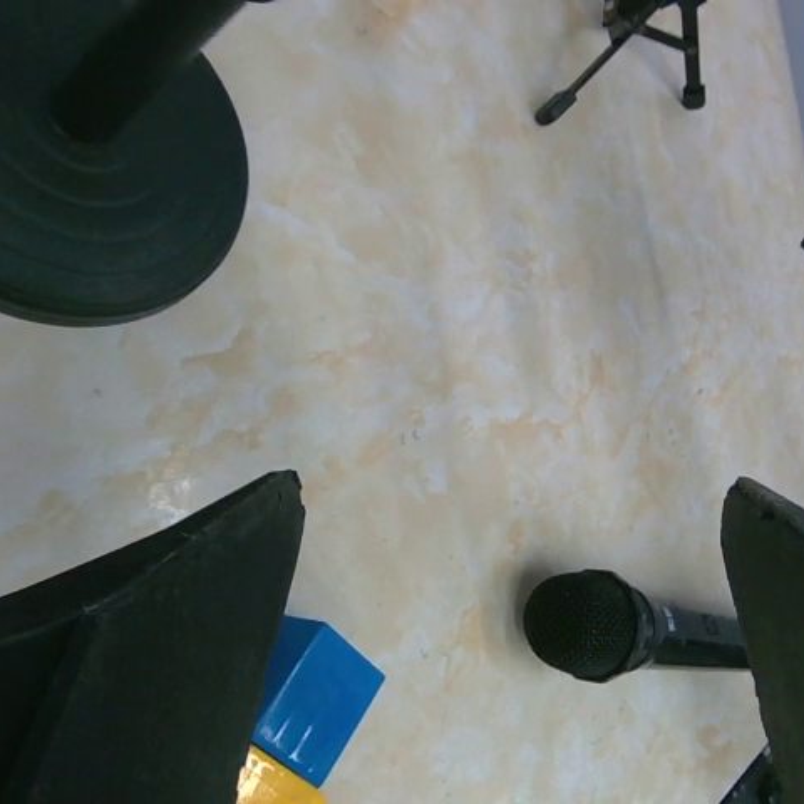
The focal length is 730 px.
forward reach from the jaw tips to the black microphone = 43 mm
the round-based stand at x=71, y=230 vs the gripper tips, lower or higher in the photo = higher
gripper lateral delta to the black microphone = 40 mm to the right
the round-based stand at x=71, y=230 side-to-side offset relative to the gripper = 119 mm to the left
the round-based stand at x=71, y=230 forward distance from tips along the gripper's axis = 82 mm
